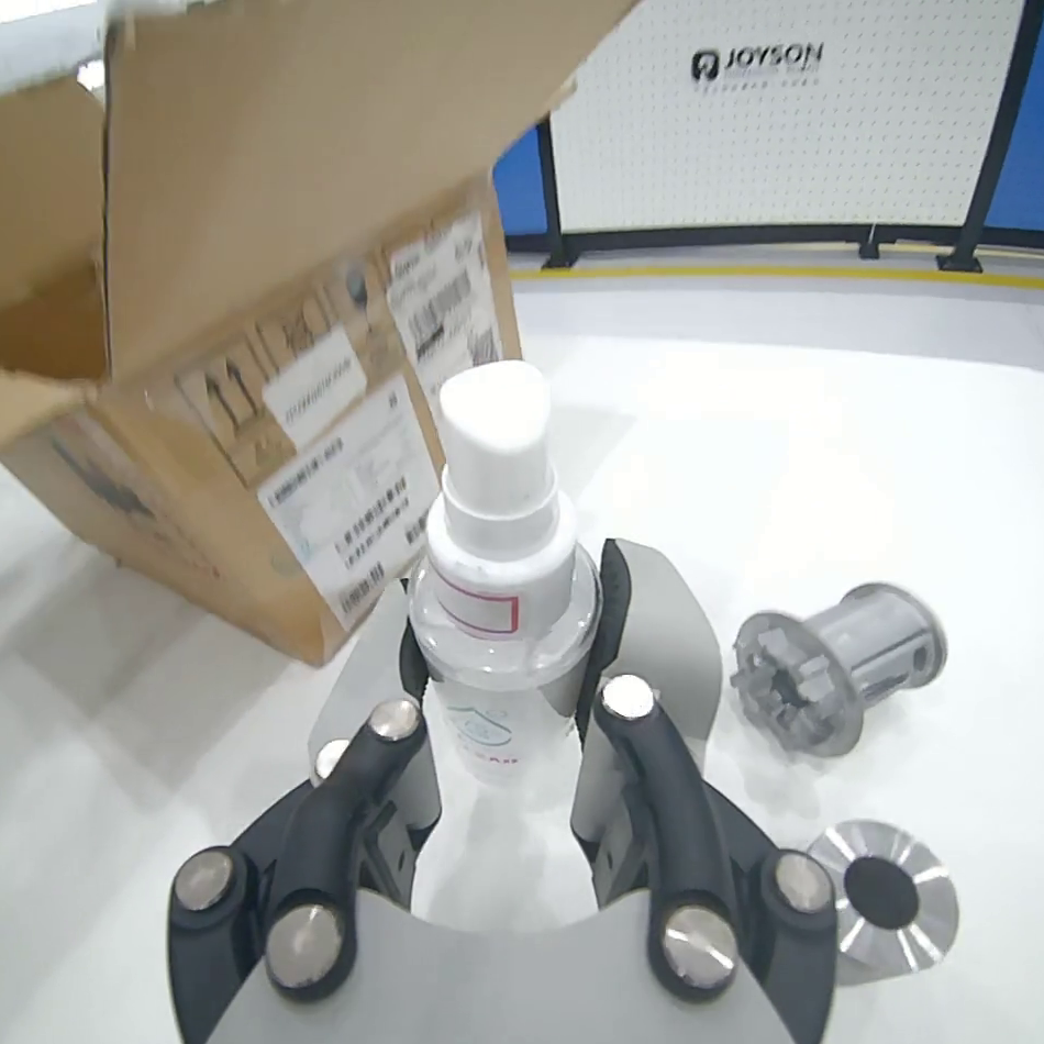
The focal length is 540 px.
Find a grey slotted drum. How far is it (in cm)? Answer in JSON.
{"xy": [833, 668], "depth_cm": 18.4}
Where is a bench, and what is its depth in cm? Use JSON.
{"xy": [829, 452], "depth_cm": 33.0}
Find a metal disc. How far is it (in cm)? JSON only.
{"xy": [884, 898], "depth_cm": 13.6}
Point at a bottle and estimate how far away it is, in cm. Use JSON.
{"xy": [501, 530], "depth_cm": 7.8}
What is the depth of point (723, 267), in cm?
199.0
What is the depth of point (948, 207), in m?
1.645
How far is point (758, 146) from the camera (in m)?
1.743
